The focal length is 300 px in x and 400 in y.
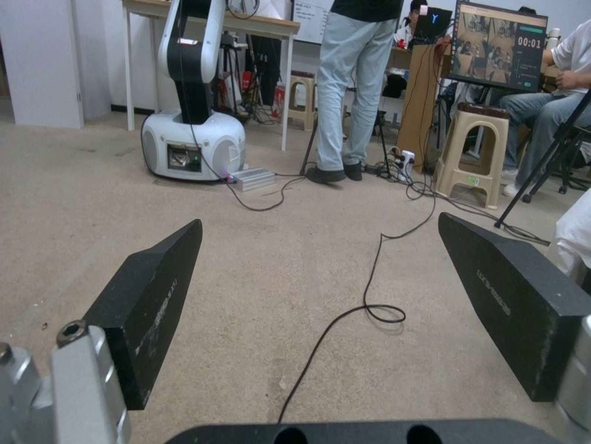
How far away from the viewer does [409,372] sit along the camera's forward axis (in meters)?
0.760

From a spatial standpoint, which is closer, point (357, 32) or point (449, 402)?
point (449, 402)

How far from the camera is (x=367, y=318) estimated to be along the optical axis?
911 millimetres

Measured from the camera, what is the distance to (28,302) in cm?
79.2

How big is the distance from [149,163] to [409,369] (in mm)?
1441

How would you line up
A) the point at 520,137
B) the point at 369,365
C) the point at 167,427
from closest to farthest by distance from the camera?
the point at 167,427 < the point at 369,365 < the point at 520,137

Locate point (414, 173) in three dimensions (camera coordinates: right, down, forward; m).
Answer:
(0.939, -0.289, 2.380)

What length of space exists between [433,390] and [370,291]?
340mm

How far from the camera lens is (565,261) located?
2.077ft

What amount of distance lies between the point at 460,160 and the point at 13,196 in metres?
2.609

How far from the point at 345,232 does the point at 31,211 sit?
1.273m

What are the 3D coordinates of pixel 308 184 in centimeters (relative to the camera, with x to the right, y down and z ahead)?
(7.4, -17.3, 183.3)

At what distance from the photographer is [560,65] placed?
240.1 cm

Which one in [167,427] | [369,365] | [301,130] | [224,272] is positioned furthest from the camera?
[301,130]

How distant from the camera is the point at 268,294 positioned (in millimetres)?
946

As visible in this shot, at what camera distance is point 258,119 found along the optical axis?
3.292 m

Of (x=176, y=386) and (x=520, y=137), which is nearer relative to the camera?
(x=176, y=386)

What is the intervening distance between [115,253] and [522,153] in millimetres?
2824

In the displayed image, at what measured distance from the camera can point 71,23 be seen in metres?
2.053

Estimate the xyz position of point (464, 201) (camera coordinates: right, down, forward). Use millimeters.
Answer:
(1133, -101, 2006)

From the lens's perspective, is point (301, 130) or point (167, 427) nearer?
point (167, 427)

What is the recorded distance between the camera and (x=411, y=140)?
8.358 feet

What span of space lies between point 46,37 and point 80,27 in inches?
13.82
